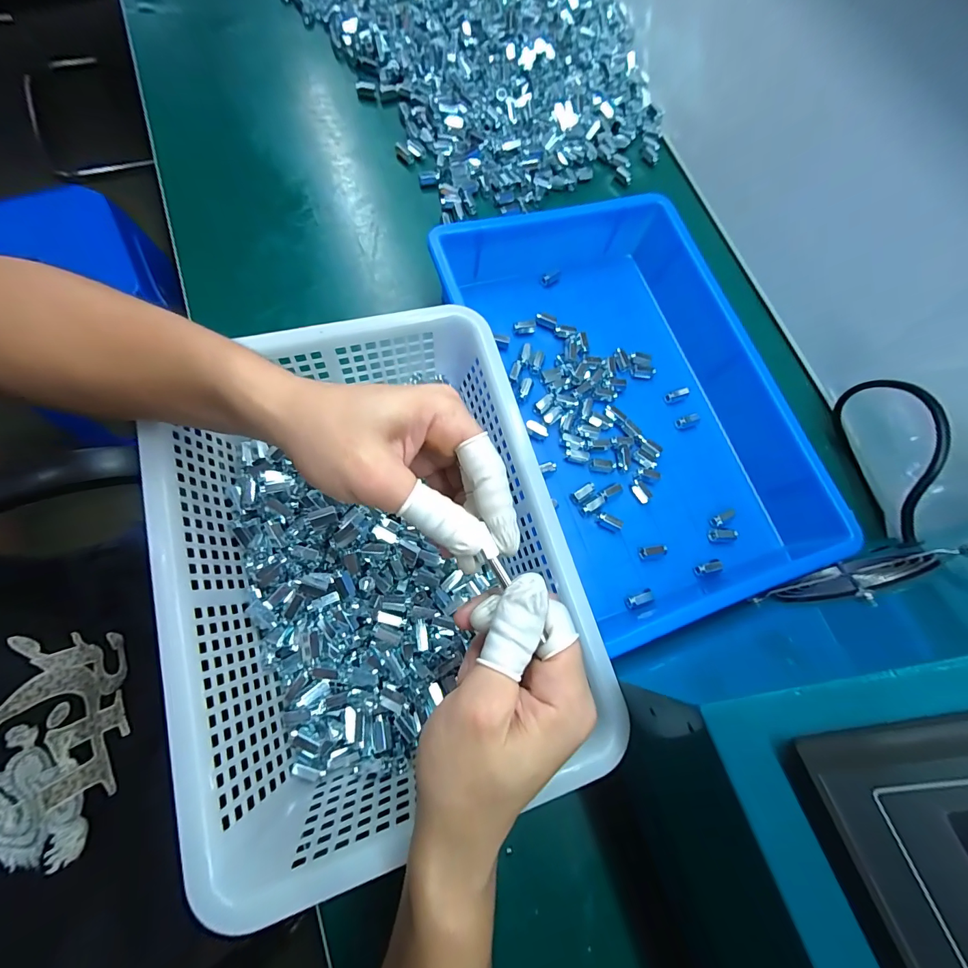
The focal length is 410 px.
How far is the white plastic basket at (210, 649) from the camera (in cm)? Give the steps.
Endpoints: (245, 337), (411, 804)
True size ~ 34.6 cm
Apparent size = sqrt((411 - 245)**2 + (804 - 337)**2) = 496 px
Distance from the camera = focal length * true size / apparent size = 410 * 34.6 / 496 = 28.6 cm
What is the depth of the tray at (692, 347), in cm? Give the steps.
Endpoints: (558, 208), (738, 602)
True size ~ 39.4 cm
Apparent size = sqrt((738 - 558)**2 + (602 - 208)**2) = 433 px
Distance from the camera = focal length * true size / apparent size = 410 * 39.4 / 433 = 37.3 cm
